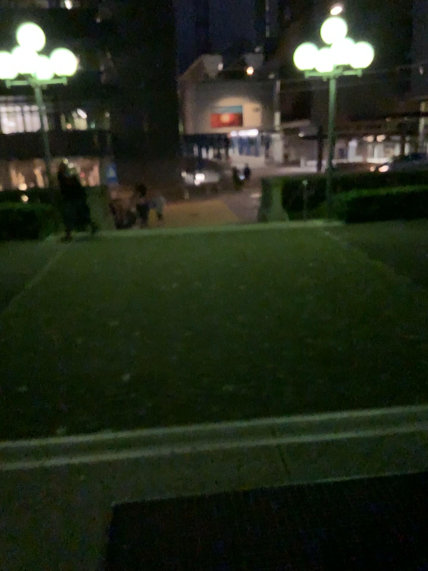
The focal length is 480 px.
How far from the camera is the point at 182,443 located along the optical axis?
98.3 inches

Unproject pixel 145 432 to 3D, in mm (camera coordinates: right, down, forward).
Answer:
(-375, 845, 2664)

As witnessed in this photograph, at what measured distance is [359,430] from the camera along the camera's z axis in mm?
2572

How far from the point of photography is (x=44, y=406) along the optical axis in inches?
145

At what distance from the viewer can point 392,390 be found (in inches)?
144

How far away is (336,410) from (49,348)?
281cm

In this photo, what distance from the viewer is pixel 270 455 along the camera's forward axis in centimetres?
238

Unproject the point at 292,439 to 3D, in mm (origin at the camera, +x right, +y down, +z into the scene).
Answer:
(411, 832, 2514)

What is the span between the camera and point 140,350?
15.2ft

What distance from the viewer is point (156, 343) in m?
4.78

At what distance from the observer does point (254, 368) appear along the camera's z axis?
4.20m

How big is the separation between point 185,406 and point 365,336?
2.05m

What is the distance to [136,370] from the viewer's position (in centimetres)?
425

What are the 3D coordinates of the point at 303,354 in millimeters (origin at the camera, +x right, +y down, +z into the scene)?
(821, 687, 4406)
